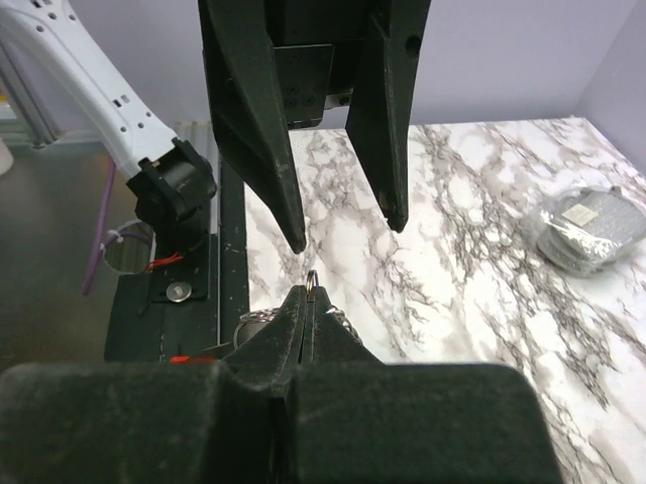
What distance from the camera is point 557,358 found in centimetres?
46.5

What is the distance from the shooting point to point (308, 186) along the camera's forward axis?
64.0 centimetres

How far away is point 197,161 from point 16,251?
11.52 inches

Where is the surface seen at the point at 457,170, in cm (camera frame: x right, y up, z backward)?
(22.8, 12.7, -68.3)

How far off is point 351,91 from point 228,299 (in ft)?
1.140

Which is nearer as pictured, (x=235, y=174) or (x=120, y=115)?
(x=120, y=115)

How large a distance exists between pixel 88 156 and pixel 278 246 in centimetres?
37.8

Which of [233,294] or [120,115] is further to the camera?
[233,294]

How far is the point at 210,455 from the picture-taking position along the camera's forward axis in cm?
3.6

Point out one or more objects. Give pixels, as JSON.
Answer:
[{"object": "thin silver keyring", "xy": [311, 283]}]

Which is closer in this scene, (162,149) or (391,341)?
(162,149)

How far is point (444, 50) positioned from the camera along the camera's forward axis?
27.66 inches

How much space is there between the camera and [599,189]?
596 millimetres

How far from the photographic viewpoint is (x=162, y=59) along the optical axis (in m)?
0.638

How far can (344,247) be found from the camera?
56.0 cm

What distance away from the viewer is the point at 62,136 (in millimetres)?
684

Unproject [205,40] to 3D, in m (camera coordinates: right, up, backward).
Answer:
(-0.048, 0.082, -0.158)

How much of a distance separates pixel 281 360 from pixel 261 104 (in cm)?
10.7
